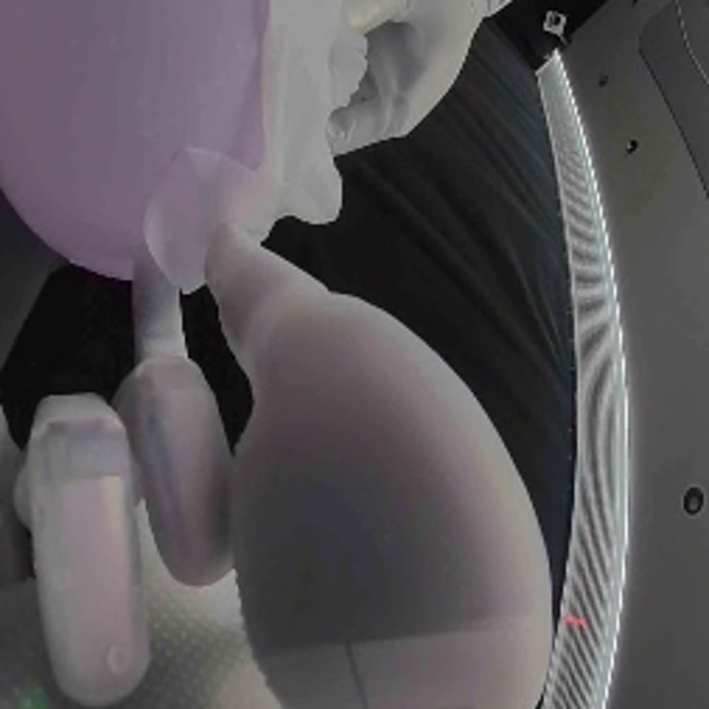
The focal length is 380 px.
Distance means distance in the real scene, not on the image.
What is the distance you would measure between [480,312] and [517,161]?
82.0 centimetres

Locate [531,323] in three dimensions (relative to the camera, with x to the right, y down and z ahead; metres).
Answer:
(0.607, -0.082, 1.256)

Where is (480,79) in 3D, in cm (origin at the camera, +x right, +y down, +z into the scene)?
(64.5, -100.2, 160.3)

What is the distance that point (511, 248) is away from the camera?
1295 mm

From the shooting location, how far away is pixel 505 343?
1128 millimetres

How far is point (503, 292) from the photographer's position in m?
1.184

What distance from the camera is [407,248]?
0.959 meters

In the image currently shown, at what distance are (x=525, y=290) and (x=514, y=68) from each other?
4.624 ft

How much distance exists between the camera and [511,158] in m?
1.519

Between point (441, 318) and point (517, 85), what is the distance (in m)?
1.642

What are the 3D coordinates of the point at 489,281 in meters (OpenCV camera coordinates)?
(0.417, -0.174, 1.147)

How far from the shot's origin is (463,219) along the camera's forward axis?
3.766 feet

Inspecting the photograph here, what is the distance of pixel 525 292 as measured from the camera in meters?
1.277

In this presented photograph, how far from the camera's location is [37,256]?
0.747 feet

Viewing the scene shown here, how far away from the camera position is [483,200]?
1260 millimetres
